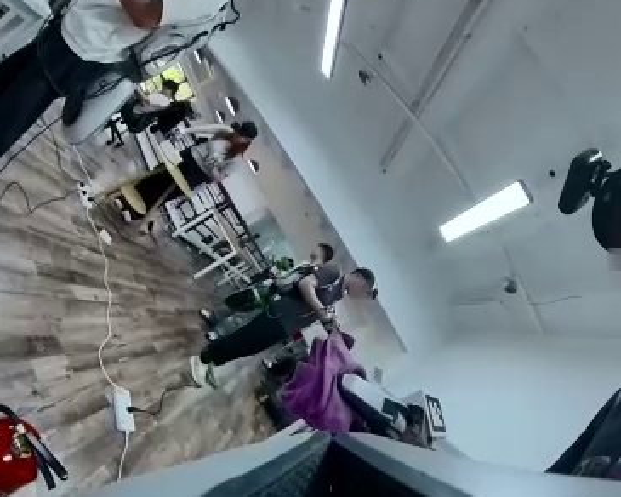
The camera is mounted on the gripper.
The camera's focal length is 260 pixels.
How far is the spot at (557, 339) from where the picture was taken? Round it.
about 1.74 m
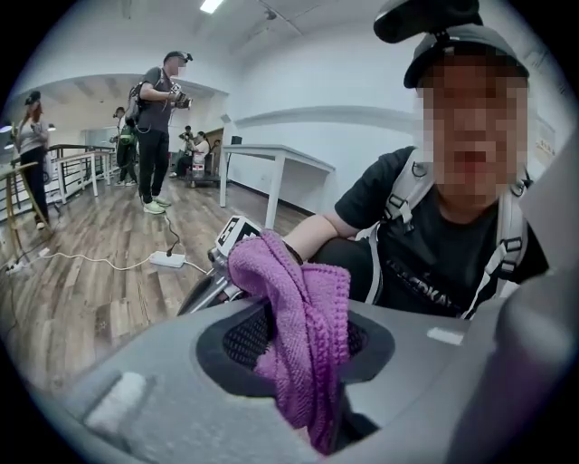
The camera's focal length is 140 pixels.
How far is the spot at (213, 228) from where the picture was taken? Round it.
about 1.13 m
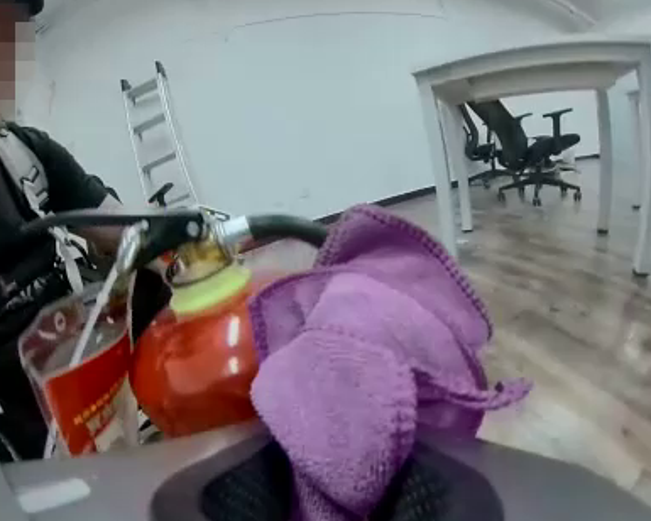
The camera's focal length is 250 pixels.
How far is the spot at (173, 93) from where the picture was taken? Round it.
about 1.95 m
